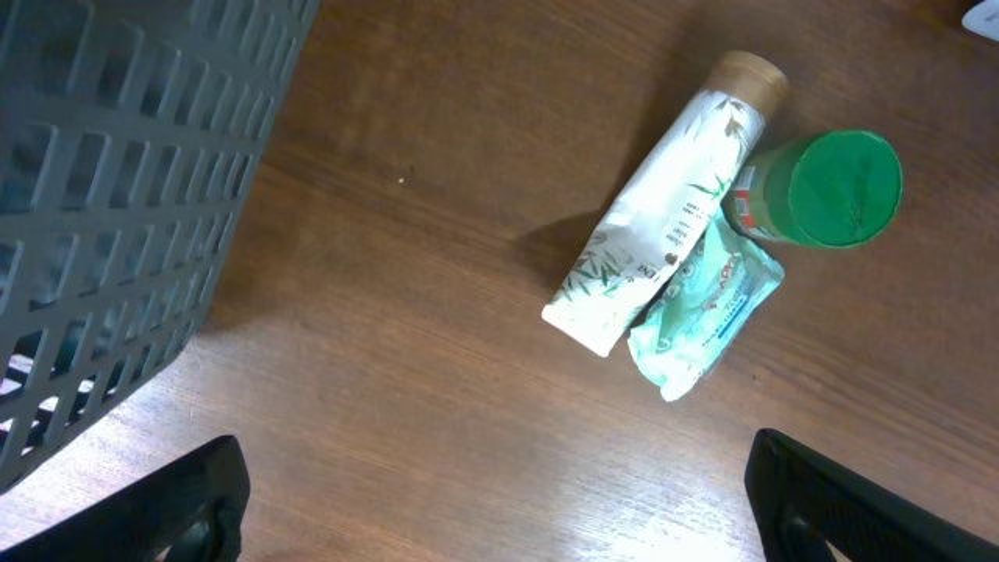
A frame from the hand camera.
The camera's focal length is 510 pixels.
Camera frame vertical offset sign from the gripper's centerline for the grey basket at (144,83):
Up
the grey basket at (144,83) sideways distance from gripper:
Left: 0.125m
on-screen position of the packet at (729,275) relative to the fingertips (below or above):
Above
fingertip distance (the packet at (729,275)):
0.275m
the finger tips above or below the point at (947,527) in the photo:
Above
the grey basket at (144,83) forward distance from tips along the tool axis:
0.119m
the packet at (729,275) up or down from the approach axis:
Down
